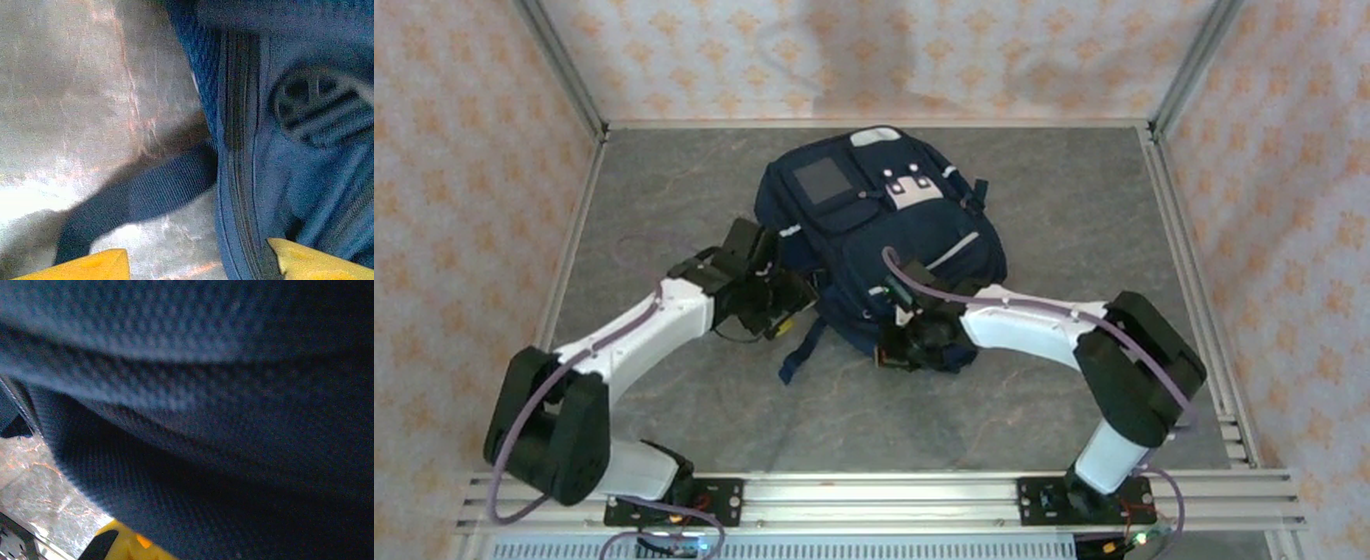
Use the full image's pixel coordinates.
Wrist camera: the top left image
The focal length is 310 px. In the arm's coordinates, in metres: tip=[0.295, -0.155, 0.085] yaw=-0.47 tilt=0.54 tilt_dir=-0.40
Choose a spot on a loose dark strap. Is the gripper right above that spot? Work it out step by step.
Loose dark strap: pixel (140, 196)
Spot straight below the gripper: (117, 160)
Offset right in the image ≈ 0.007 m
Offset up in the image ≈ -0.018 m
Image right, in the arm's axes = (cos(yaw), sin(yaw)) = (cos(-0.47), sin(-0.47)) = (0.892, -0.453)
Image up, in the arm's axes = (-sin(yaw), cos(yaw)) = (0.453, 0.892)
Move = offset right · image right + offset up · image up = 0.007 · (0.892, -0.453) + (-0.018) · (0.453, 0.892) = (-0.002, -0.019) m
Target = tip + move = (0.295, -0.155) + (-0.002, -0.019) = (0.293, -0.174) m
Distance to move = √((-0.002)² + (-0.019)²) = 0.019 m
Lined up (within 0.02 m)? 0.019 < 0.02, so yes
